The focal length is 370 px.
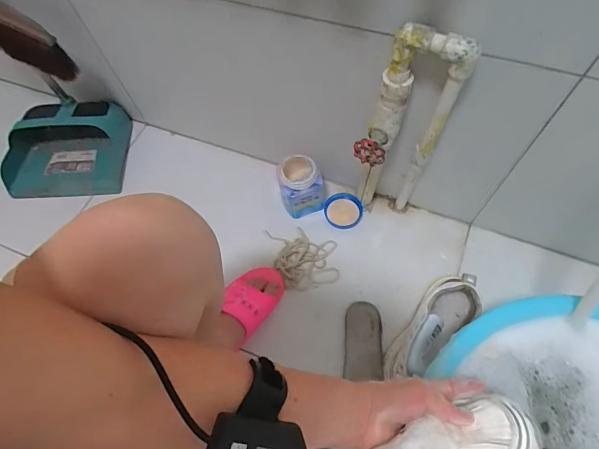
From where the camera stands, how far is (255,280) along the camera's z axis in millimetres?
706

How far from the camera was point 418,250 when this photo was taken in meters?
0.712

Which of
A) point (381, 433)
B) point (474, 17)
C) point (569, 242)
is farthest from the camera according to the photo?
point (569, 242)

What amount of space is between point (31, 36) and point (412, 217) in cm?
74.1

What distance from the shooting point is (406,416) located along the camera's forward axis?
1.181ft

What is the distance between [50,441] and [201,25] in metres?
0.574

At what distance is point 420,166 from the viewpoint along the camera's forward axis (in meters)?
0.605

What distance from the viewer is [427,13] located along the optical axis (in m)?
0.399

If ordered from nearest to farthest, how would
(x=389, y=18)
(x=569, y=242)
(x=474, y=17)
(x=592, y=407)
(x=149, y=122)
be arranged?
(x=474, y=17) → (x=592, y=407) → (x=389, y=18) → (x=569, y=242) → (x=149, y=122)

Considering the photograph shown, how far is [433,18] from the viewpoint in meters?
0.403

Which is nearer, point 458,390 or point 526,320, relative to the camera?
point 458,390

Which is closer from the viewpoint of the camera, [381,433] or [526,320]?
[381,433]

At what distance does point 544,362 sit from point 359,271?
1.071ft

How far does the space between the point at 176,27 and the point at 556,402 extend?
777 mm

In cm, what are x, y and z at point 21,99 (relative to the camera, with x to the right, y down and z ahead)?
(-70.2, -31.4, 94.4)

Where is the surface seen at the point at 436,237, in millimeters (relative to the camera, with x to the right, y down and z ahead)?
(272, 25, 719)

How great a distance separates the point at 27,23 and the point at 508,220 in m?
0.885

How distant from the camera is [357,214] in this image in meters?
0.770

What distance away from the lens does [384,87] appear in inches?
19.48

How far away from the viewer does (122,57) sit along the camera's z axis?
720mm

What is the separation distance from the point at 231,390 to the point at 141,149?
722 mm

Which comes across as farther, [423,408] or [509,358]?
[509,358]

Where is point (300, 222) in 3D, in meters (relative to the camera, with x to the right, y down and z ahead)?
(0.003, -0.005, 0.778)
